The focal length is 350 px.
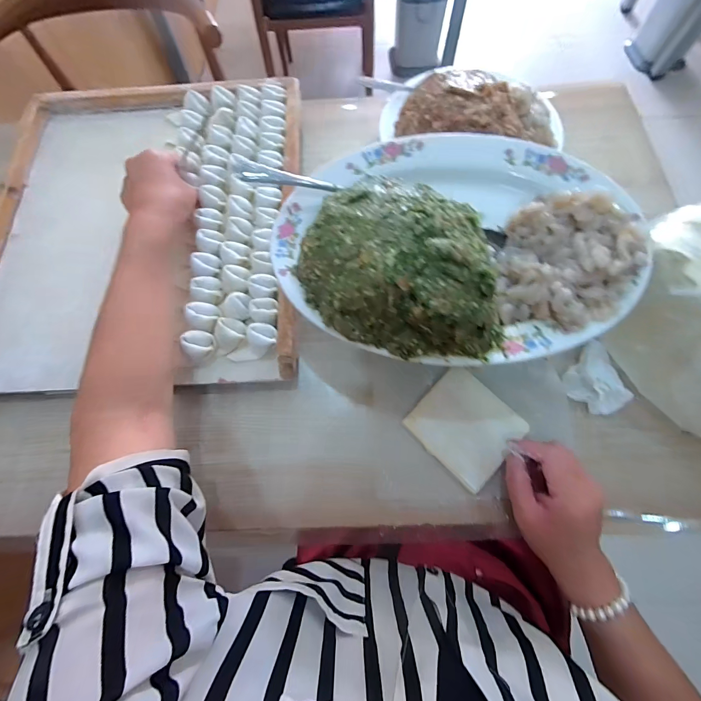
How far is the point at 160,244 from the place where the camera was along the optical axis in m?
0.357

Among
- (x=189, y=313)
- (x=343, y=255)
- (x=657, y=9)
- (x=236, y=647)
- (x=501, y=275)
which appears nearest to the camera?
(x=236, y=647)

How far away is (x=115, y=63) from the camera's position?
1112 mm

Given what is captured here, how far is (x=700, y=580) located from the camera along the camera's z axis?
3.252ft

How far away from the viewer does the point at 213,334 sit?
0.386 meters

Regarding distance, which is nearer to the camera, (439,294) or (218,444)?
(439,294)

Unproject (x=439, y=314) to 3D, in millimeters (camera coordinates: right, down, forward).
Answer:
(66, -26, 261)

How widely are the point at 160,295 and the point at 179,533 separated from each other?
222 mm

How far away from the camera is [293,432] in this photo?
39.6 centimetres

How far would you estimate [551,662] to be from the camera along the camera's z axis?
10.07 inches

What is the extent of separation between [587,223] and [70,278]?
58.8cm

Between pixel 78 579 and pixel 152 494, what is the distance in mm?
54

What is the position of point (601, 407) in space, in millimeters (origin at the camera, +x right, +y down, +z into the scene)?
(262, 60, 367)

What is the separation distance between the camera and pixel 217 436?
0.387 m

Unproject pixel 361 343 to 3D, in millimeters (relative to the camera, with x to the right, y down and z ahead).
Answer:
(9, -6, 305)

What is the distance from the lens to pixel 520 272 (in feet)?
1.058

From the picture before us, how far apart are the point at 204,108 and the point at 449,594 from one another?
0.669 meters

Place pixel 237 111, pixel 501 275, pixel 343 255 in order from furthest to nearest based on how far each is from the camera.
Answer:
pixel 237 111
pixel 501 275
pixel 343 255

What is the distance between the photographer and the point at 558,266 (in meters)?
0.308

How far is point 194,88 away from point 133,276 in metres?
0.350

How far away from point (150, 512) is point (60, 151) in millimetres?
547

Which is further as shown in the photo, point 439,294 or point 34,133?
point 34,133
